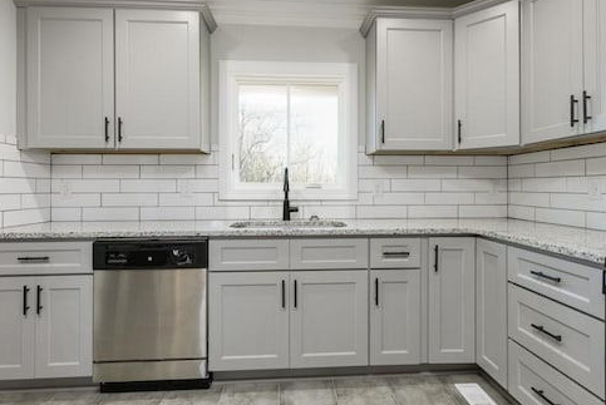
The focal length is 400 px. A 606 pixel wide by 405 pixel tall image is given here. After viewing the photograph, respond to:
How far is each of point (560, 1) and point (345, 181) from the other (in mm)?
1640

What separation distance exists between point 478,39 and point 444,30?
23 centimetres

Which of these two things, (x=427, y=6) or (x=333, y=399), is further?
(x=427, y=6)

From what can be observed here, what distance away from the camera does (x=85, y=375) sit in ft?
7.44

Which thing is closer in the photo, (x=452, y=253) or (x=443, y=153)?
(x=452, y=253)

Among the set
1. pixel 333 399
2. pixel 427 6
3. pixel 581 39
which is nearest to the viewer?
pixel 581 39

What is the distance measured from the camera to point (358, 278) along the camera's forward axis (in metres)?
2.34

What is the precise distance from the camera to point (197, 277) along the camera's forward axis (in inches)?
89.2

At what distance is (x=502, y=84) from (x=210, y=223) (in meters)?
2.03

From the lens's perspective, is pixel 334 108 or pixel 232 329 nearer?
pixel 232 329

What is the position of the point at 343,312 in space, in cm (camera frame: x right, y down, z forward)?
(24, 64, 235)

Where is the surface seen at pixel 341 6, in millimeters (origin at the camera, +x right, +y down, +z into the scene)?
(277, -1389, 2805)

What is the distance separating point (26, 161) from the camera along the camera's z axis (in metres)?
2.60

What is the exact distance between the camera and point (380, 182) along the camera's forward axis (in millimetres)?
2944

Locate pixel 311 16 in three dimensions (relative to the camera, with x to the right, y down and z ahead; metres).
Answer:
(0.06, -1.33, 2.84)

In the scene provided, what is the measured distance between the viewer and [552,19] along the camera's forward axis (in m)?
2.03

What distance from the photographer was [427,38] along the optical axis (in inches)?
101

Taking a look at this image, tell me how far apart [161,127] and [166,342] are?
1271 mm

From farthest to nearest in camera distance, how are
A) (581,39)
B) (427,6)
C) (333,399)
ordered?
(427,6) → (333,399) → (581,39)

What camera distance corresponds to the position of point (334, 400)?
2.17 m

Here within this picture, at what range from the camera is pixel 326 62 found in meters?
2.91

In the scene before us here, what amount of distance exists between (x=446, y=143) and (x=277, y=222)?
125 centimetres

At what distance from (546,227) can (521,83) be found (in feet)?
2.82
